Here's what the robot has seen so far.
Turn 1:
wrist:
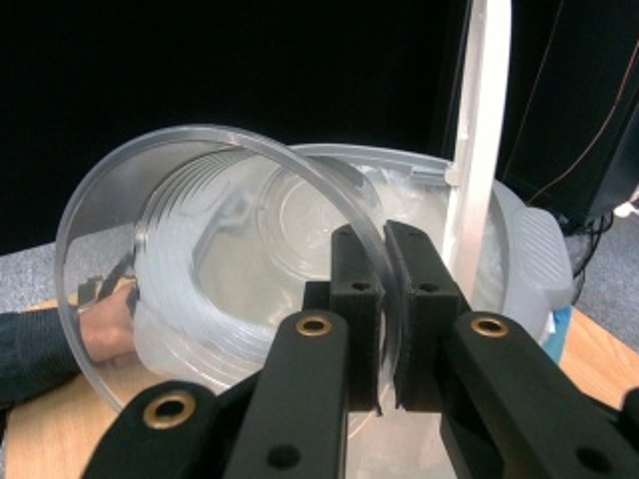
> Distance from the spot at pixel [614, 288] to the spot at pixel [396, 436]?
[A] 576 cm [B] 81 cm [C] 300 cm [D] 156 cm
D
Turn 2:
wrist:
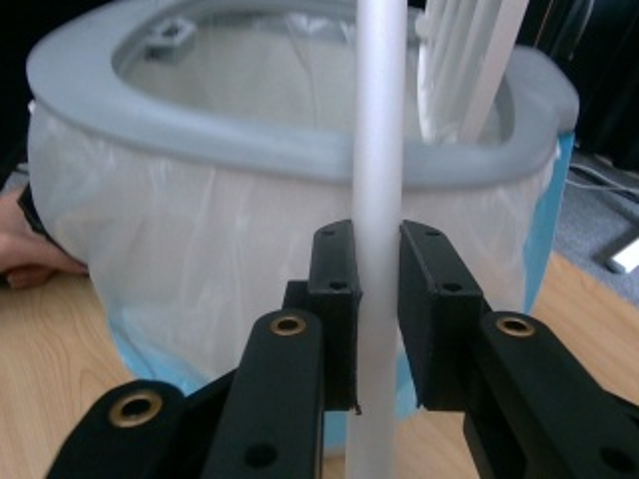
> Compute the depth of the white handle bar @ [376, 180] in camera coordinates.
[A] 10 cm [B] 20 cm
A
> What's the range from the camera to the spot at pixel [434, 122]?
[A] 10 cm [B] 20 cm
B
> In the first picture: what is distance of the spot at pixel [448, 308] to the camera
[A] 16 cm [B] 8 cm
B
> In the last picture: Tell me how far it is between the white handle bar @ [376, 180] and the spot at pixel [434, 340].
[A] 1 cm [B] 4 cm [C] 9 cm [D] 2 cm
B
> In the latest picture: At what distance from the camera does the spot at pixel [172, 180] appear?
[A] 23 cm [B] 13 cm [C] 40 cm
B
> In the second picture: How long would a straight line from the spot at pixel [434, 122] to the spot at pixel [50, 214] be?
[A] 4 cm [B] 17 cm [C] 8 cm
B
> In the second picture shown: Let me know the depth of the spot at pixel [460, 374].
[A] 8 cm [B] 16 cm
A
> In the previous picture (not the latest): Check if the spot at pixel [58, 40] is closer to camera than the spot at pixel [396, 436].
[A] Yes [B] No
B
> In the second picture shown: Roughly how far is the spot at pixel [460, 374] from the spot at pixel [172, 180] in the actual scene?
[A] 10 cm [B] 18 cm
A
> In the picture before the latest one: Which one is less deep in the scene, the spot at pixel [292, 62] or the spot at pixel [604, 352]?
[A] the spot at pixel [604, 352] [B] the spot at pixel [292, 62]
A
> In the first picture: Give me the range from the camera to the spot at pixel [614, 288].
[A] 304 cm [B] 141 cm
B
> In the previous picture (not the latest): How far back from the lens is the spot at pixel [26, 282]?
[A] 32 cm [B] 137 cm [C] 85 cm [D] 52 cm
B
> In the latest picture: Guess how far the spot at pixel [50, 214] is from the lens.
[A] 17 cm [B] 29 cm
A
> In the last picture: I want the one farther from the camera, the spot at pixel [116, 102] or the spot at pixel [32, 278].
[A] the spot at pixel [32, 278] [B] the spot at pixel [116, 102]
A
